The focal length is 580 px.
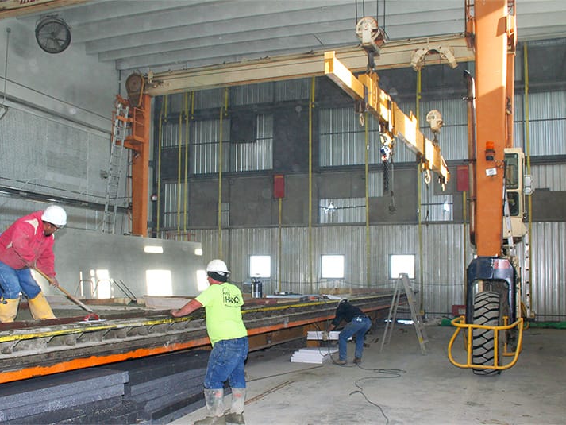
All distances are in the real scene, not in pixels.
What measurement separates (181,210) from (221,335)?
17.4m

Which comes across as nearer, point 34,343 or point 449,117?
point 34,343

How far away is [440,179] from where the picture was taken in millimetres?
16318

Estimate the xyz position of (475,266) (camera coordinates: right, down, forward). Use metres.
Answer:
(2.67, 0.75, 8.13)

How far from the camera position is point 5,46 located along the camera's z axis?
1632 centimetres

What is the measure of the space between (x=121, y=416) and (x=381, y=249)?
15.3 metres

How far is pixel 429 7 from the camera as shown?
15.7m

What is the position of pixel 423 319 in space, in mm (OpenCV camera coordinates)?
(4418, 3372, 18397)

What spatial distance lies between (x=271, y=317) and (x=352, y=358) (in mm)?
2287

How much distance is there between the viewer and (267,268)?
2087cm

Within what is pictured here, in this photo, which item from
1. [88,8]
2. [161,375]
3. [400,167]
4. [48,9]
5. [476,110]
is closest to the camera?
[161,375]

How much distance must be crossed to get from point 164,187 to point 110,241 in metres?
10.2

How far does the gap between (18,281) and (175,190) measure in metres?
16.8

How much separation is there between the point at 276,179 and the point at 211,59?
498 centimetres

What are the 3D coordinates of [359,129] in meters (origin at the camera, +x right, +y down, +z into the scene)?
(2.66, -2.88, 20.39)

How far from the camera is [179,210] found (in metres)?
22.4

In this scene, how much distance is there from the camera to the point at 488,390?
7348 millimetres

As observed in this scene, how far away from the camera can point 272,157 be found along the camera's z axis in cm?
2122

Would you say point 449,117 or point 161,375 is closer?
point 161,375

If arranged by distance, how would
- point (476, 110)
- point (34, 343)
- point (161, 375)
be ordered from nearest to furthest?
point (34, 343) < point (161, 375) < point (476, 110)

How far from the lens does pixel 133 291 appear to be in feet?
43.5

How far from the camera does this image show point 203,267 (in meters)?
17.3

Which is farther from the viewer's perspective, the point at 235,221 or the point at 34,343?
the point at 235,221
